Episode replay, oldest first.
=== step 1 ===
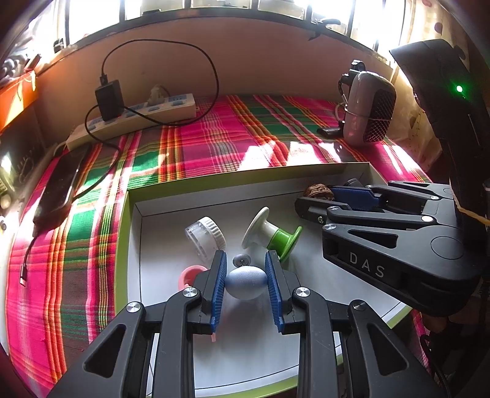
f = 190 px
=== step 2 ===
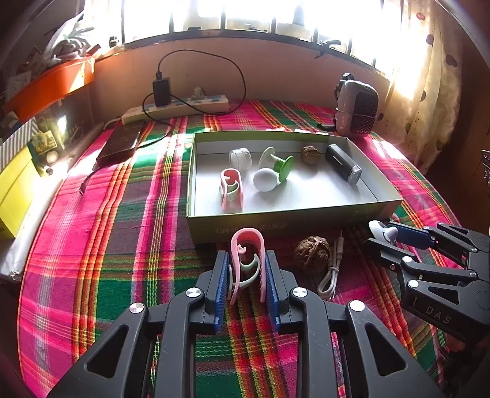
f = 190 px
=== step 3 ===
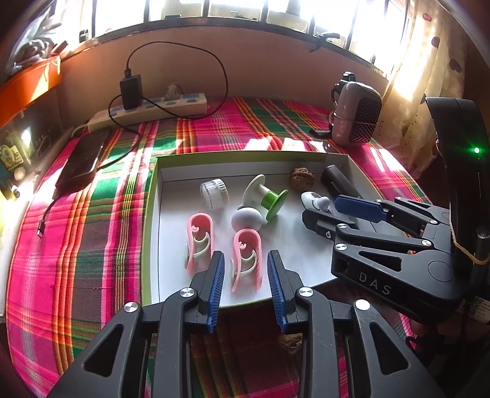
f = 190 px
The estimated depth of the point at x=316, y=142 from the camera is 31 centimeters.
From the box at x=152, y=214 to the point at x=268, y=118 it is 31 centimeters.
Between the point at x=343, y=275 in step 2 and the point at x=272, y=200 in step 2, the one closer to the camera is the point at x=343, y=275 in step 2.
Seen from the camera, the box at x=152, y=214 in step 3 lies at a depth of 14 centimeters.
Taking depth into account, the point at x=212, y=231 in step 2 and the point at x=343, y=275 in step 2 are 12 centimeters apart.
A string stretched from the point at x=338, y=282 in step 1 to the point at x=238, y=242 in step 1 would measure 9 centimeters.
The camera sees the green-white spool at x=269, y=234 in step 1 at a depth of 12 centimeters.
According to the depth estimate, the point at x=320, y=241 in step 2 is 13 centimeters from the camera.
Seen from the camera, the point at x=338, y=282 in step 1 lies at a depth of 13 centimeters.
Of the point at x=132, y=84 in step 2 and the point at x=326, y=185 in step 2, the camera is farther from the point at x=132, y=84 in step 2.
